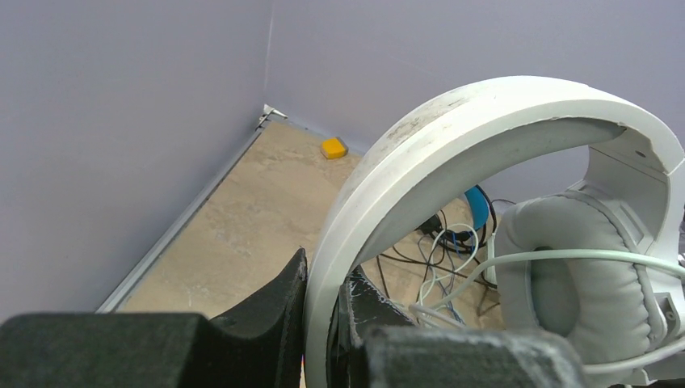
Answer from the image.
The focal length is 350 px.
Find the distance between pixel [18, 34] and the camera. (Unit: inches) Roughly 10.7 inches.
Between pixel [58, 225] and pixel [132, 235], how far is it (inches)? Roughly 5.5 inches.
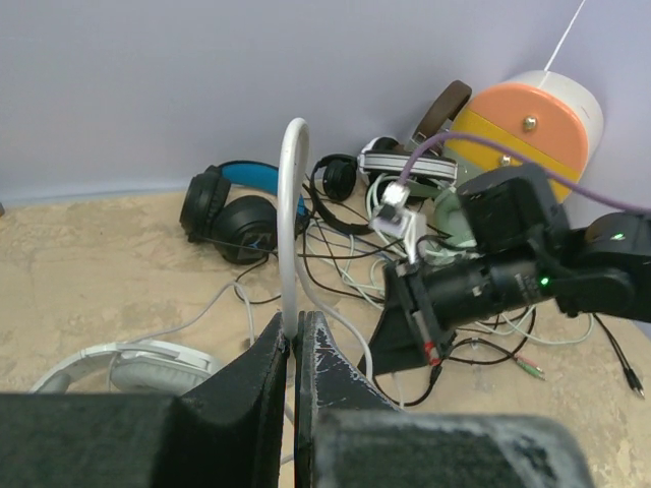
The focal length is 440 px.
Find the distance between pixel [296, 31] and the camera. (Unit: inches) Roughly 25.1 inches.
Between pixel [490, 375] and pixel [623, 119], how far is it (inches)? Roughly 20.4 inches.
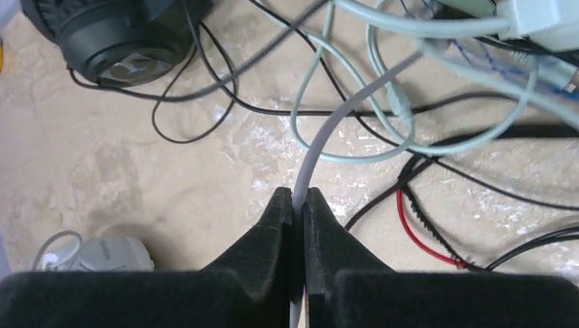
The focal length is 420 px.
Find the distance between pixel [389, 137] and the camera. (Unit: inches) Roughly 11.3 inches.
Between pixel [301, 272] and pixel [504, 240], how far is it (inches)? Roughly 8.6 inches.
